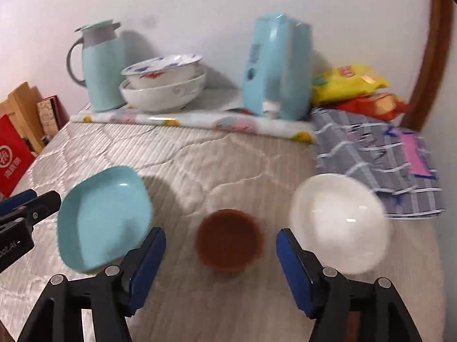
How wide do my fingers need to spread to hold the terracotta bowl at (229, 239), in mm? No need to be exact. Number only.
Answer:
71
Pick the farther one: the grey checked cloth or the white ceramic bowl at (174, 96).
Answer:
white ceramic bowl
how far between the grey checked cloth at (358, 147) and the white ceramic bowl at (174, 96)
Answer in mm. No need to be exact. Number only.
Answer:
338
